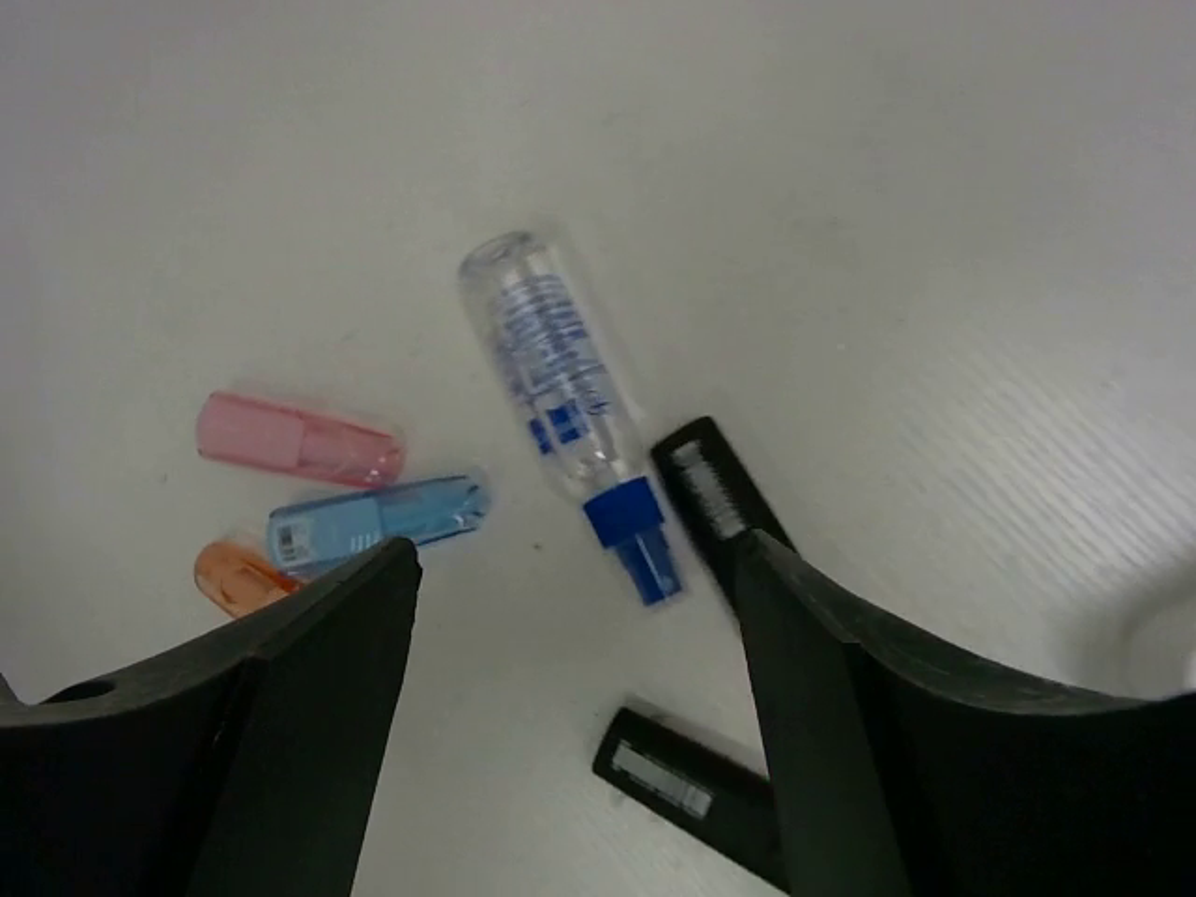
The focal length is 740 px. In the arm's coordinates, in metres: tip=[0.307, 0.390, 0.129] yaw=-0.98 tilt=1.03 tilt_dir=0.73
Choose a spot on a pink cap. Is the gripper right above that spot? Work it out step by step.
Pink cap: at (247, 430)
Going straight down, the gripper lands at: (646, 550)
Offset right in the image ≈ -0.150 m
Offset up in the image ≈ 0.046 m
Image right, in the arm's axes = (cos(yaw), sin(yaw)) = (cos(-0.98), sin(-0.98)) = (0.557, -0.830)
Image up, in the arm's axes = (-sin(yaw), cos(yaw)) = (0.830, 0.557)
Move = offset right × image right + offset up × image up = -0.150 × (0.557, -0.830) + 0.046 × (0.830, 0.557) = (-0.045, 0.150) m
Target = tip + move = (0.307, 0.390) + (-0.045, 0.150) = (0.262, 0.540) m
Length of the move = √((-0.045)² + 0.150²) = 0.157 m
Lined up (within 0.02 m)? 0.157 ≥ 0.02, so no
